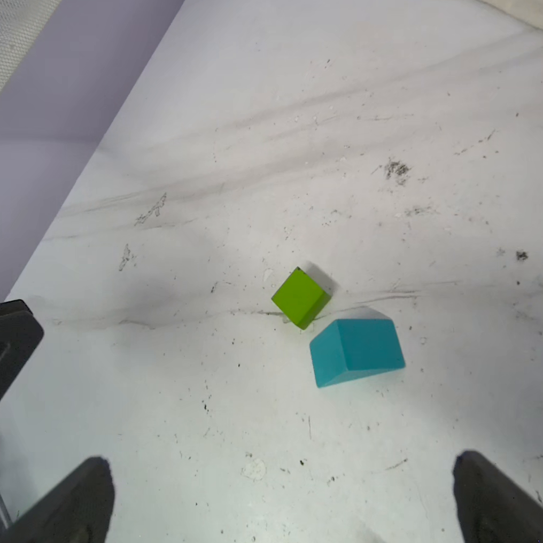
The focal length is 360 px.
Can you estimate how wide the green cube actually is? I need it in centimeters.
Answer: The true width of the green cube is 3.2 centimetres.
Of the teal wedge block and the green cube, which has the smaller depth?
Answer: Measured from the camera, the closer of the teal wedge block and the green cube is the teal wedge block.
